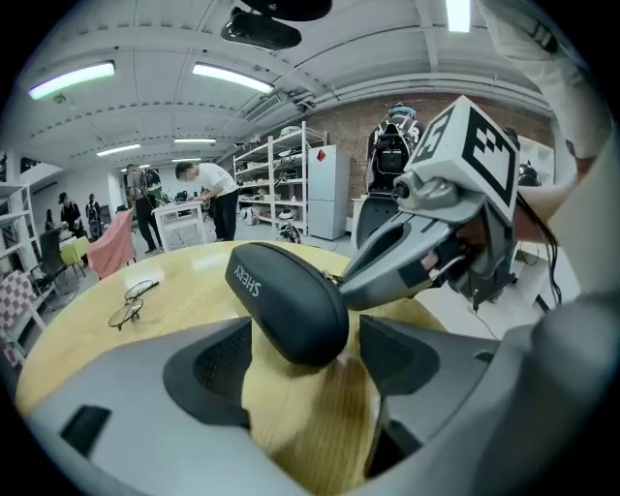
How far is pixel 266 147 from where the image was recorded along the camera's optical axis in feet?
9.22

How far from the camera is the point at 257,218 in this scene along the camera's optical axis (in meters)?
3.65

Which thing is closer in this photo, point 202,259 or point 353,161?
point 202,259

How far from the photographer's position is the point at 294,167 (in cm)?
293.0

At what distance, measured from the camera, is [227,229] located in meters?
1.94

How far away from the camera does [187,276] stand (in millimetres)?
211

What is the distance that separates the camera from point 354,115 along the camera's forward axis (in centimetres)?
197.2

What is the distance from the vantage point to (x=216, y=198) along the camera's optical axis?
5.821 feet

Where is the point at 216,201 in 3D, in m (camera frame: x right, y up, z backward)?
(-1.307, 0.654, -1.802)

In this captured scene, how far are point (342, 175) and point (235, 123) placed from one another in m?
3.64

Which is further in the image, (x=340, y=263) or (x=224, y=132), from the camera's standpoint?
(x=224, y=132)

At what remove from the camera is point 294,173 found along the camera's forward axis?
2695 mm

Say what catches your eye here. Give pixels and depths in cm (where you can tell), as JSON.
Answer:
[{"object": "glasses", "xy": [132, 300]}, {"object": "case", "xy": [290, 300]}, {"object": "table", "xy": [194, 267], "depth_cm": 23.9}]

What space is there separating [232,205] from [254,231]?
1.25 metres

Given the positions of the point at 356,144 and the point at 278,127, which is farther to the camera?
the point at 278,127

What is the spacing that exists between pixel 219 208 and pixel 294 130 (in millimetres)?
1947

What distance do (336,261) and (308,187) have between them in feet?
7.62

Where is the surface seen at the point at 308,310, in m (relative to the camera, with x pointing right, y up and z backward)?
(-0.001, -0.041, -0.090)
